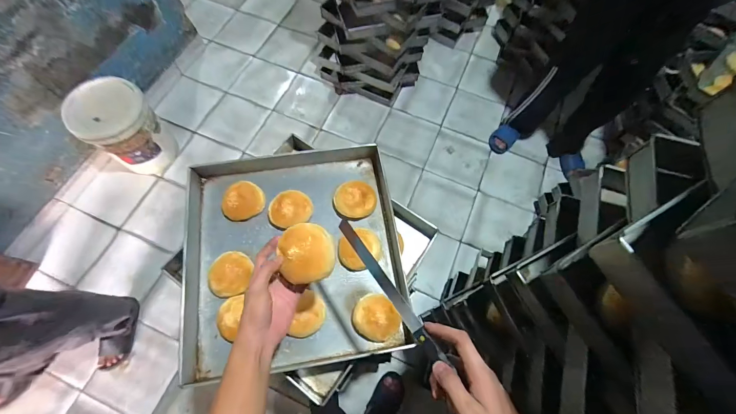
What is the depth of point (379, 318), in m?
0.639
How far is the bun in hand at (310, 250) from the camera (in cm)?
49.6
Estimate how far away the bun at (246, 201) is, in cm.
74.2
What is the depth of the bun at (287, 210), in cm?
73.8
